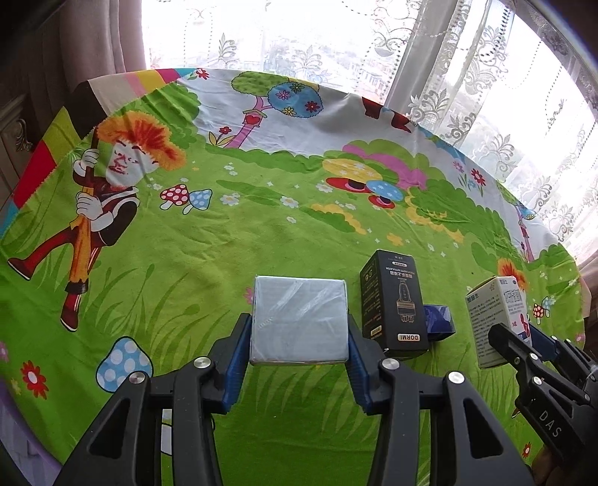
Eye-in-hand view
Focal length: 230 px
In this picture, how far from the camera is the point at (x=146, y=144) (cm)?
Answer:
About 22.0 cm
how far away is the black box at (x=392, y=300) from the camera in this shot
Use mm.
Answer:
About 153 mm
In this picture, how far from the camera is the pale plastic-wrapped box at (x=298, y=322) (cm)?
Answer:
About 9.7 cm
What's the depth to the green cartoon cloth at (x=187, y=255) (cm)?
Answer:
About 18.6 cm
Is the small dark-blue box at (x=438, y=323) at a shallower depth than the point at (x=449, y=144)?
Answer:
Yes
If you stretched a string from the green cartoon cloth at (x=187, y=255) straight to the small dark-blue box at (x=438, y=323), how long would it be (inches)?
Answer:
About 8.9 in
